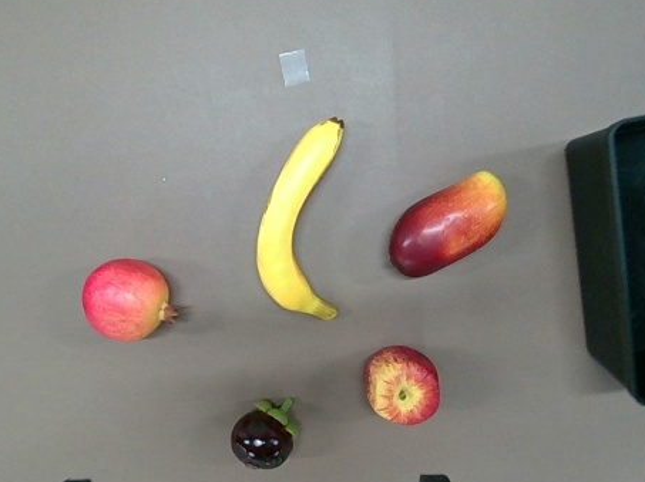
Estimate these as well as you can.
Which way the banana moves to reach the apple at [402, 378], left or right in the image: right.
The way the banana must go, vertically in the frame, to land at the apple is down.
